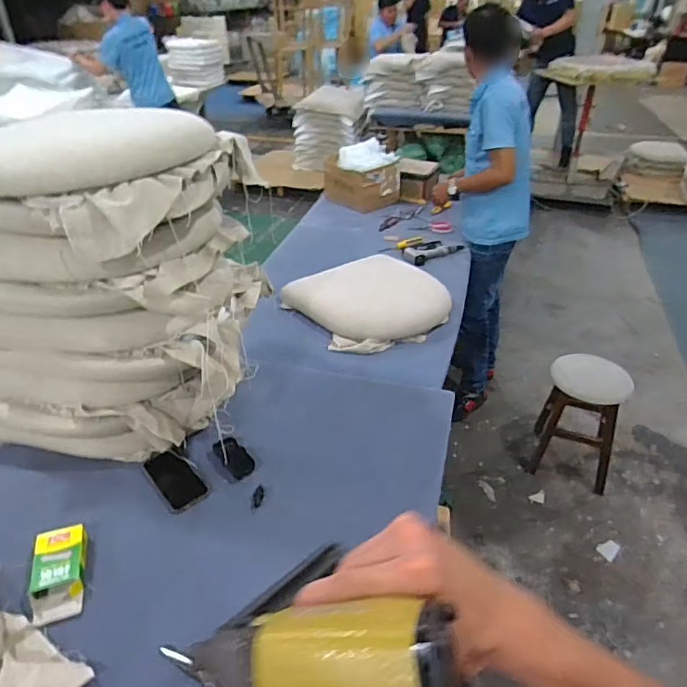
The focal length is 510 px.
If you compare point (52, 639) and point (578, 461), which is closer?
point (52, 639)

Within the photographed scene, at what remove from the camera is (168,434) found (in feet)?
3.384

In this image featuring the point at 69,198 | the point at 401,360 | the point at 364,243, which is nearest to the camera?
the point at 69,198

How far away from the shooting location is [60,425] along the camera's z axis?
1.042m

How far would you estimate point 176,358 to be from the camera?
972 millimetres

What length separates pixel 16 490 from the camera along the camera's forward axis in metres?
1.044

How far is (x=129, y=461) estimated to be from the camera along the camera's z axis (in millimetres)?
1104

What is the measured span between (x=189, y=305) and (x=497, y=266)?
5.030ft

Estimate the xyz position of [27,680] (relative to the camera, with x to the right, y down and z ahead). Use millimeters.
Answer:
(-450, 480, 730)

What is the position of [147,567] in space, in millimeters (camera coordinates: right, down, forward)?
(-342, 390, 892)

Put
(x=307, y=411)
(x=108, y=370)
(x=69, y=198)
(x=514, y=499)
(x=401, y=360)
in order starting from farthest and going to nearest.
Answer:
1. (x=514, y=499)
2. (x=401, y=360)
3. (x=307, y=411)
4. (x=108, y=370)
5. (x=69, y=198)

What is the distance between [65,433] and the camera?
1.044 m

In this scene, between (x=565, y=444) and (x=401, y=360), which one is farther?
(x=565, y=444)

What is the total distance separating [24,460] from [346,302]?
0.894m

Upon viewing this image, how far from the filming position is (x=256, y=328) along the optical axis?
1581 mm

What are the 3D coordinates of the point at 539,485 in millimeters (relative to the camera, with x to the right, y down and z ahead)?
(741, 539, 1940)

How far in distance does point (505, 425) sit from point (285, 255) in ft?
4.064

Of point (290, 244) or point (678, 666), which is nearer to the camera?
point (678, 666)

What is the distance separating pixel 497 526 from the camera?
6.153ft

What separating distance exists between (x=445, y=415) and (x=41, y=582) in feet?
2.817

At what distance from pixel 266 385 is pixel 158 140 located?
608 mm

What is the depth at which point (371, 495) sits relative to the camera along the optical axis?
100.4cm

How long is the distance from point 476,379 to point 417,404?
121.8cm
